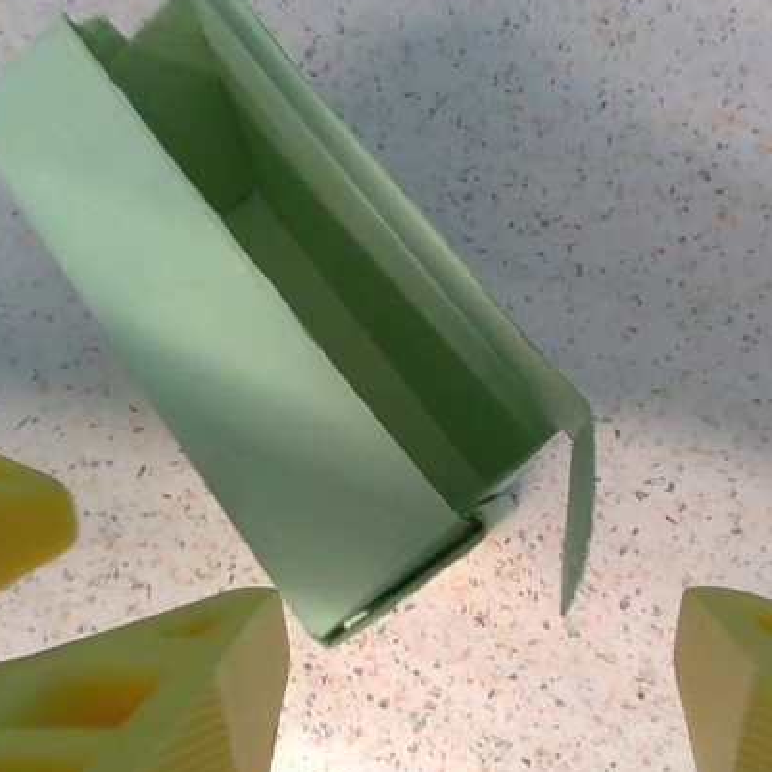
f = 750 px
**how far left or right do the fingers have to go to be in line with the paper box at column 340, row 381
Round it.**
Left 3 cm.

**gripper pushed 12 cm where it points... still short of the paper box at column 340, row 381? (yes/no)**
No.

